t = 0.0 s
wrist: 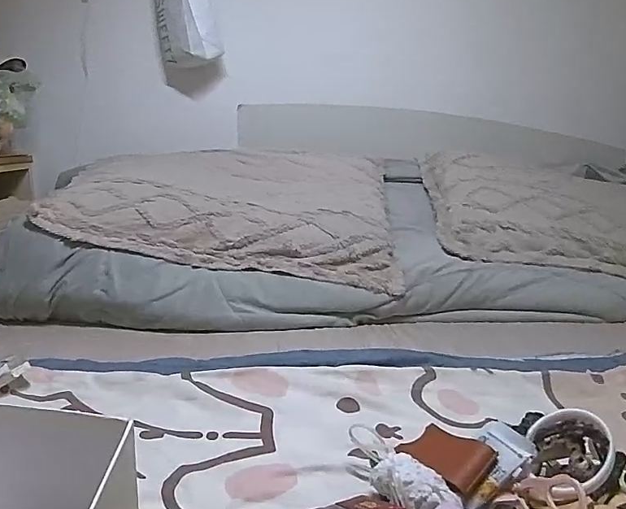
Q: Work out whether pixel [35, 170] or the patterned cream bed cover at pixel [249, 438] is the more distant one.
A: Pixel [35, 170].
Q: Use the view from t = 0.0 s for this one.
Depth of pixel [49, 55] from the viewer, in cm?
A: 114.3 cm.
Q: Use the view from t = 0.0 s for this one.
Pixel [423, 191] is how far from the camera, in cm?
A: 118.0 cm.
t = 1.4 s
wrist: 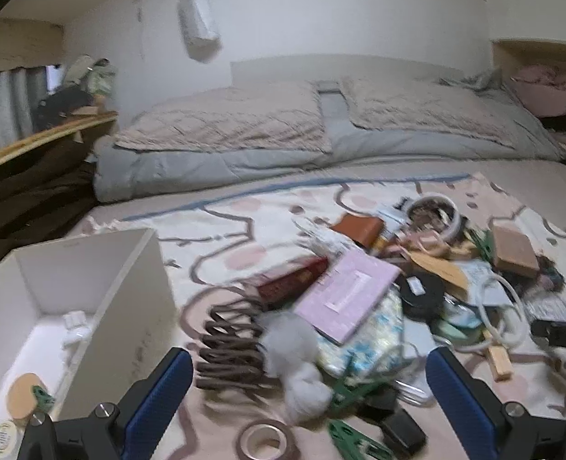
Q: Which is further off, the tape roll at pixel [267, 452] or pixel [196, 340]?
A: Pixel [196, 340].
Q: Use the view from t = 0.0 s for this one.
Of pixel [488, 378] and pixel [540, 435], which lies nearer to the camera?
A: Pixel [540, 435].
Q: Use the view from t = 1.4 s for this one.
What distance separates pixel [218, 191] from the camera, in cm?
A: 76.6 cm.
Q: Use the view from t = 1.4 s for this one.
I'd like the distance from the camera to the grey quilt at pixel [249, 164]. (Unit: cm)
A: 79.9 cm.
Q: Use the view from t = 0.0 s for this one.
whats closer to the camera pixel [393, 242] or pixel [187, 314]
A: Pixel [187, 314].
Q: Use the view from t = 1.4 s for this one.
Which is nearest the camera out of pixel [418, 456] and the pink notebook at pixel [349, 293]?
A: Pixel [418, 456].
